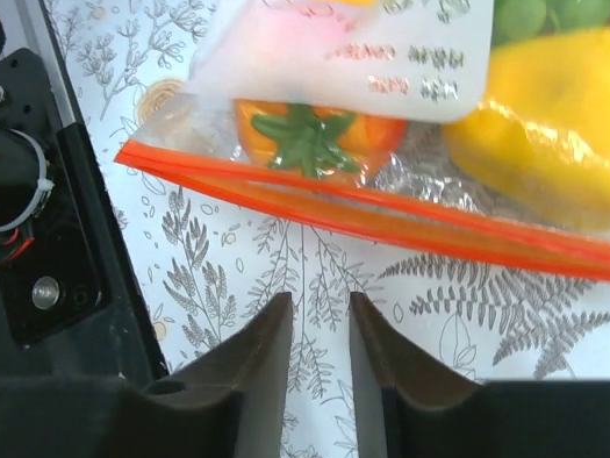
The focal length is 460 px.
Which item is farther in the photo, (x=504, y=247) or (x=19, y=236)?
(x=19, y=236)

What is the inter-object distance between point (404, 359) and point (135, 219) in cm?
22.8

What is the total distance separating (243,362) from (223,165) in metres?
0.124

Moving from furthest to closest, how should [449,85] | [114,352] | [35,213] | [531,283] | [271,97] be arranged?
[35,213] → [114,352] → [531,283] → [271,97] → [449,85]

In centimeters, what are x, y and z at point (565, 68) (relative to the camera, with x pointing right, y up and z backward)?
(9.1, 5.6, -15.6)

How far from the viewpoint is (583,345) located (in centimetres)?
19.7

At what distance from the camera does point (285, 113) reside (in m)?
0.179

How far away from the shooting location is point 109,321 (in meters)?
0.273

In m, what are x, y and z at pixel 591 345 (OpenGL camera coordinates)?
(0.129, -0.052, -0.197)

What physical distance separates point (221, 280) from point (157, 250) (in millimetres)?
46

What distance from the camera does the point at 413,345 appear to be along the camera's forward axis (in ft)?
0.318

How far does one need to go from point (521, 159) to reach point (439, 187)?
7.1 cm

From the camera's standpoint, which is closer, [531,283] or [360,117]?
[360,117]

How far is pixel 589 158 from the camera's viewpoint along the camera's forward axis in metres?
0.151

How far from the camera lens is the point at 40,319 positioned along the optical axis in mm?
280

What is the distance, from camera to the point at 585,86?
153 mm

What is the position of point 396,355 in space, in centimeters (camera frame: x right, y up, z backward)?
(1.9, -2.5, -9.1)

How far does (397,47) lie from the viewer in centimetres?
15.9

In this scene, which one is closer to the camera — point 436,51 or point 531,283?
point 436,51

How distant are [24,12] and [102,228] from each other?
0.188 m

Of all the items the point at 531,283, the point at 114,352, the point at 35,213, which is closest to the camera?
the point at 531,283

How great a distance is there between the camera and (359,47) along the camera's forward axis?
161 mm

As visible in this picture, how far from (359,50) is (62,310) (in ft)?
0.755
